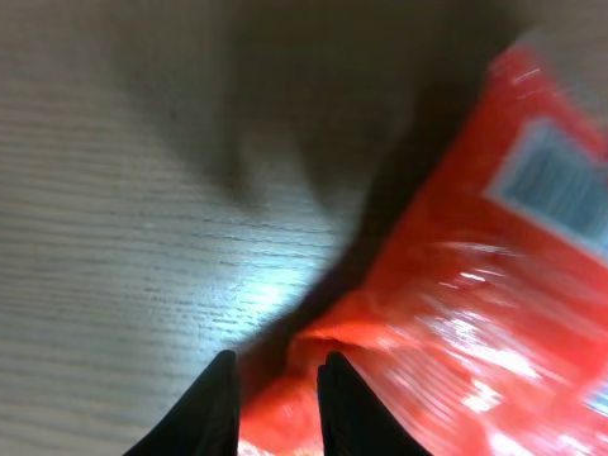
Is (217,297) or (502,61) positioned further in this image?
(217,297)

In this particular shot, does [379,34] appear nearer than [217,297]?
Yes

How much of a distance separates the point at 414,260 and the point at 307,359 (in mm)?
48

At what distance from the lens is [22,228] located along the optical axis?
5.18 inches

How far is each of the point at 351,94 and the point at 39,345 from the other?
5.53 inches

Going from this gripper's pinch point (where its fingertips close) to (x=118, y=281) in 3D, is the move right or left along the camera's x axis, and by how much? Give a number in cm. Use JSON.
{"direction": "left", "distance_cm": 5.7}

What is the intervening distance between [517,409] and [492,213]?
64 mm

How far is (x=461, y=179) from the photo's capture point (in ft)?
0.387

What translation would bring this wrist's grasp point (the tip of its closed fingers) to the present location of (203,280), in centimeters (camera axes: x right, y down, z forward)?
(-2.7, -1.6, 4.4)

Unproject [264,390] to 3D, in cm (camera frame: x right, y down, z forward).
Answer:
(-1.5, 6.0, 15.1)

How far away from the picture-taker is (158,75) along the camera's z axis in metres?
0.119

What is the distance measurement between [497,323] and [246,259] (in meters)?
0.077

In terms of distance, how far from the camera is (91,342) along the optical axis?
14.5cm

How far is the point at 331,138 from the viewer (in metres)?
0.125

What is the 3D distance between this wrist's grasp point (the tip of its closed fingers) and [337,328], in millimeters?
39

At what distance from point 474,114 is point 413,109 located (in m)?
0.018

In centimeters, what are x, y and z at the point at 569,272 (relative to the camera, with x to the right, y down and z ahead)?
(7.2, 1.2, 11.6)

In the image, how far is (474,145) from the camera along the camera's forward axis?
118 millimetres

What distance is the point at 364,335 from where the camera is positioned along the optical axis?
127 millimetres

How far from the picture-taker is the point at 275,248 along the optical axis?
13.6 centimetres

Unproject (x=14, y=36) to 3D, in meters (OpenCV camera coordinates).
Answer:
(-0.085, -0.057, 0.115)

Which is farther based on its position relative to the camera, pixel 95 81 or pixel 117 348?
pixel 117 348

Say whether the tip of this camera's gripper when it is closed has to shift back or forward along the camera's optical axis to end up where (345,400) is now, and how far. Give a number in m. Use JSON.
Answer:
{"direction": "back", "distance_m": 0.025}

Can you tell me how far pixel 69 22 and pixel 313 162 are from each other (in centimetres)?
8.2

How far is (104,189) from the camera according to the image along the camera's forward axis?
0.421 ft
